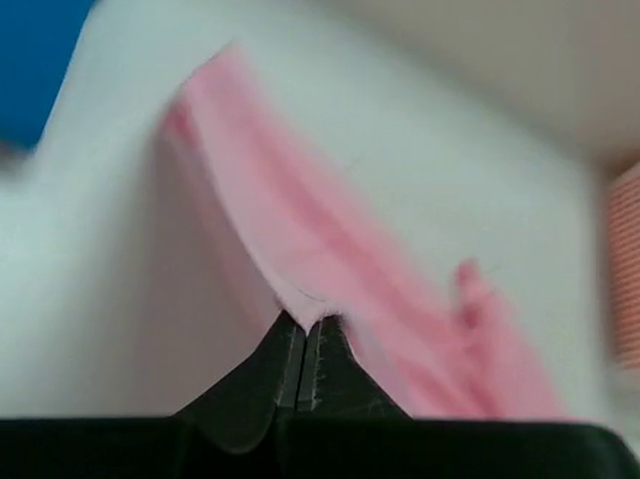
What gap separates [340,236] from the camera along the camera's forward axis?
49.4 centimetres

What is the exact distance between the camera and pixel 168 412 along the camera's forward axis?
386 mm

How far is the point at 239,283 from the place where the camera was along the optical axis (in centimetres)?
43.8

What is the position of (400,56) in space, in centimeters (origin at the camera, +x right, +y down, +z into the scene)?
(8.4, -19.1, 60.0)

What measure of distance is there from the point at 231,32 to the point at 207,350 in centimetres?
26.7

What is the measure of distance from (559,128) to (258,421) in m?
0.750

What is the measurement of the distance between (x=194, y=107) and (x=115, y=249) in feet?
0.425

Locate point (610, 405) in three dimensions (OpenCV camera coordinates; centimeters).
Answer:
(33.9, 19.4, 65.1)

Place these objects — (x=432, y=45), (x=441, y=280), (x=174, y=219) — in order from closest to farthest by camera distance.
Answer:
(x=174, y=219) → (x=441, y=280) → (x=432, y=45)

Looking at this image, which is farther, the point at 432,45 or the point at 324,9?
the point at 432,45

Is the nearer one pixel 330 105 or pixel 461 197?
pixel 330 105

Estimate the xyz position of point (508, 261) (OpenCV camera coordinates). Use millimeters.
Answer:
(204, 24, 616)

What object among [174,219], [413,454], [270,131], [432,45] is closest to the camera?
[413,454]

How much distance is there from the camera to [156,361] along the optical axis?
0.391 m

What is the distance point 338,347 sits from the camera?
0.369 ft

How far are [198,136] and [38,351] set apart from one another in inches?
7.56

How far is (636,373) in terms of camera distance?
0.664 meters

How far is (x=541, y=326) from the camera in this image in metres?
0.620

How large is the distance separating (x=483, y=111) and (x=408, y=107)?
118mm

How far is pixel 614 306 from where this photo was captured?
70.8cm

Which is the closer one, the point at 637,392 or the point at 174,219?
the point at 174,219

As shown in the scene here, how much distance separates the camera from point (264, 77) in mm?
500

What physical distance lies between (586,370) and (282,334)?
0.622 m
